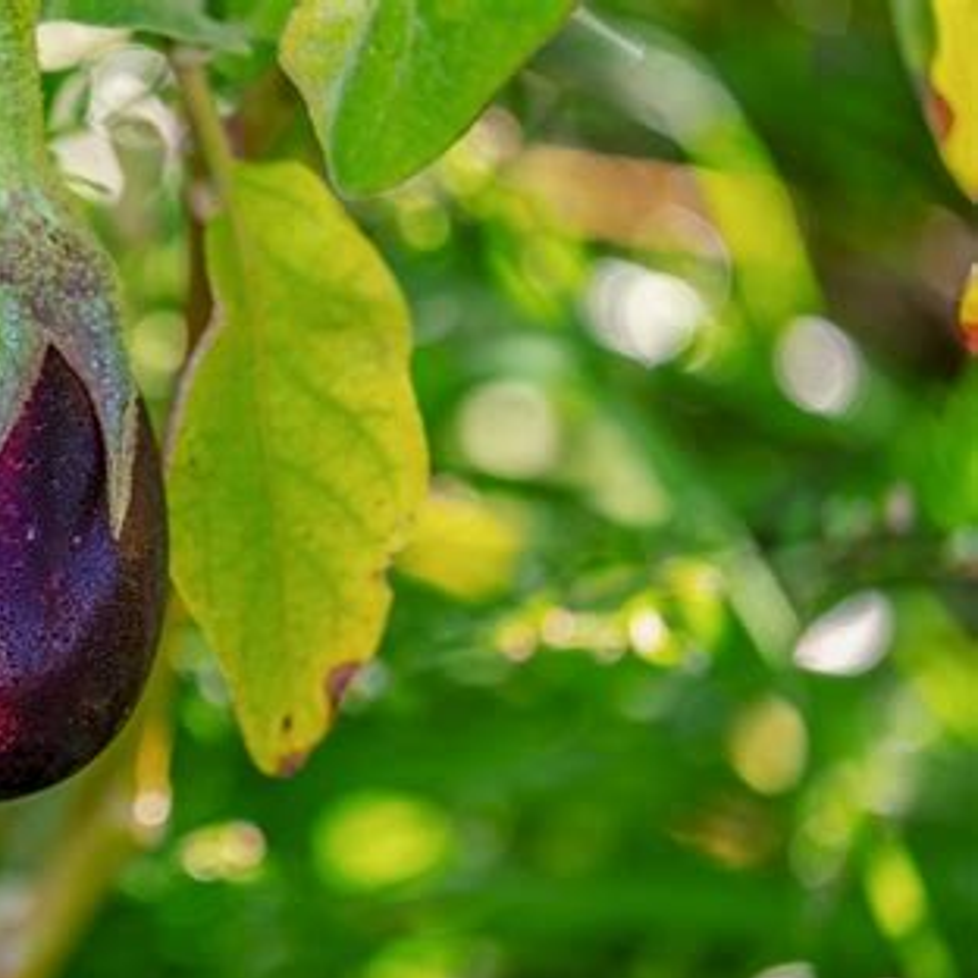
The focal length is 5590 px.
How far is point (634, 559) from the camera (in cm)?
132.3
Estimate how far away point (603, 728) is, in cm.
136.5
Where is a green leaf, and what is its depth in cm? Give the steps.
Pixel: (296, 459)
Edge pixels: (277, 772), (302, 170)
Span in the image = √((302 − 277)² + (772 − 170)²) = 603 px
Physical span ≈ 11.0 cm
Depth = focal length × physical span ÷ span in the image = 5590 × 11.0 ÷ 603 = 102.0 cm
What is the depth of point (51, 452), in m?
0.877
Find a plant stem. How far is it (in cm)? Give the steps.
Pixel: (205, 117)
Edge pixels: (183, 48), (227, 199)
Span in the image = √((227 − 183)² + (199 − 48)²) = 157 px
Physical span ≈ 2.9 cm
Depth = focal length × physical span ÷ span in the image = 5590 × 2.9 ÷ 157 = 103.3 cm
